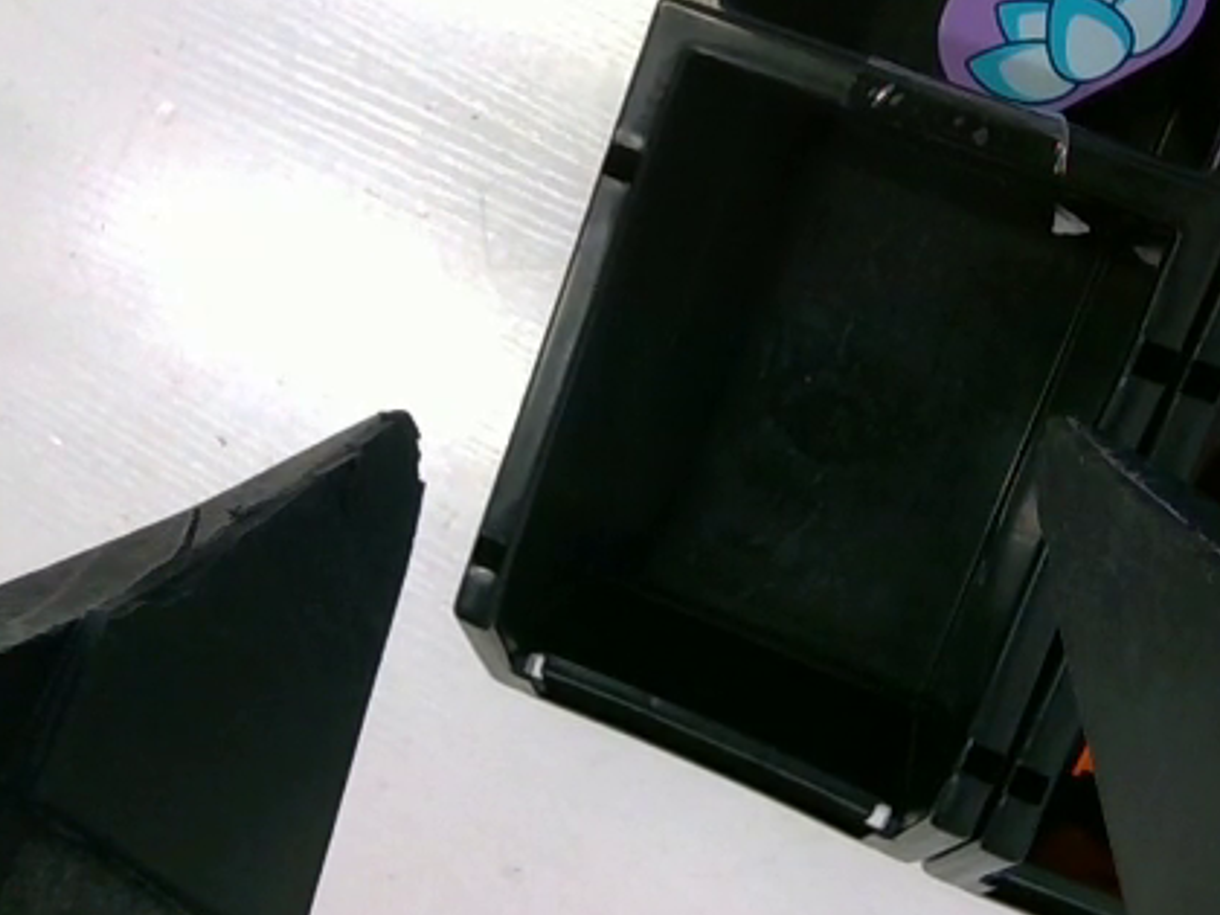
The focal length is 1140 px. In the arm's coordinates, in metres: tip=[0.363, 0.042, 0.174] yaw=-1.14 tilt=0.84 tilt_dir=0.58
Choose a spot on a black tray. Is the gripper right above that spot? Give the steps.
Black tray: at (829, 422)
Where the gripper would land: (848, 341)
Offset right in the image ≈ -0.005 m
Offset up in the image ≈ -0.022 m
Image right, in the arm's axes = (cos(yaw), sin(yaw)) = (cos(-1.14), sin(-1.14)) = (0.418, -0.909)
Image up, in the arm's axes = (-sin(yaw), cos(yaw)) = (0.909, 0.418)
Move = offset right × image right + offset up × image up = -0.005 × (0.418, -0.909) + (-0.022) × (0.909, 0.418) = (-0.022, -0.005) m
Goal = tip + move = (0.363, 0.042) + (-0.022, -0.005) = (0.341, 0.037) m
Length of the move = √((-0.022)² + (-0.005)²) = 0.023 m
Lined up (within 0.02 m)? 0.023 ≥ 0.02, so no
